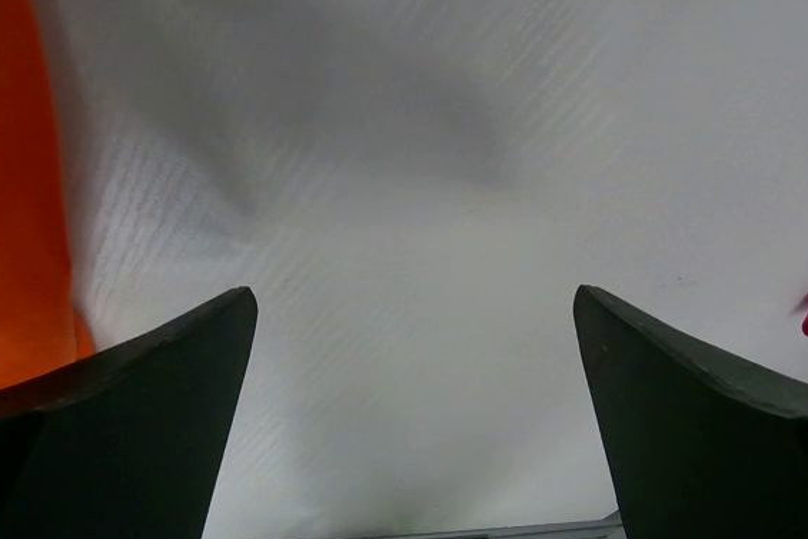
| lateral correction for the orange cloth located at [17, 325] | 0.104 metres to the left. |
